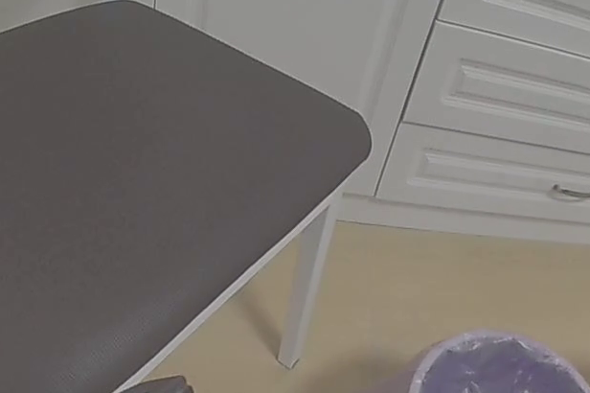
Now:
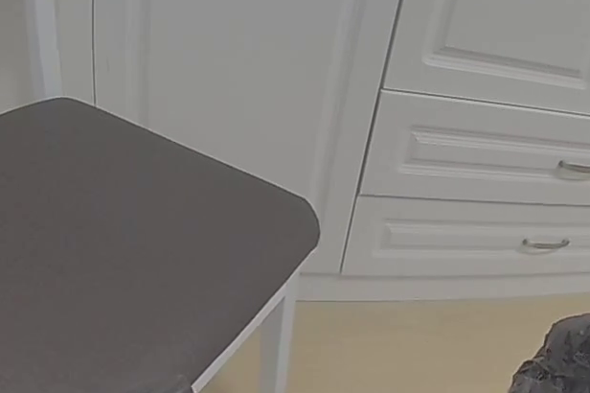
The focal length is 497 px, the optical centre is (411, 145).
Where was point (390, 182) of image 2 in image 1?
[433, 112]
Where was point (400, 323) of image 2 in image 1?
[427, 251]
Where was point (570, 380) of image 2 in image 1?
moved
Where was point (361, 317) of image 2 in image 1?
[390, 242]
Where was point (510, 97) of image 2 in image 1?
[561, 42]
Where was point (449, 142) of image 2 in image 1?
[496, 79]
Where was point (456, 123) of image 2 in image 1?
[504, 61]
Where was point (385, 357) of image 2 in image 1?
[409, 281]
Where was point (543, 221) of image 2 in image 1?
[576, 170]
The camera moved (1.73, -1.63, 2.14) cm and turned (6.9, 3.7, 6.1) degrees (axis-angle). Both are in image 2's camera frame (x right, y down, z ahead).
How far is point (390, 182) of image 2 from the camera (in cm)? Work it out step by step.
In image 1: (433, 112)
Lens distortion: small
Without the rotation = (433, 112) rotated by (-6.9, -3.7, -6.1) degrees = (400, 171)
Shift in y = 171 − 182 = -11 px
Pixels from centre = 171 − 145 = 26 px
Depth = (focal length × move down − pixels from centre × move ahead) / shift = (497 × (-1.63) − 26 × 2.14) / (-11) = (-810.11 − 55.64) / (-11) = -865.75 / (-11) = 78.7 cm
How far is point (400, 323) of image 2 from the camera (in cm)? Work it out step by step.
In image 1: (427, 251)
Lens distortion: too large to triangulate
Depth ≈ 91.1 cm
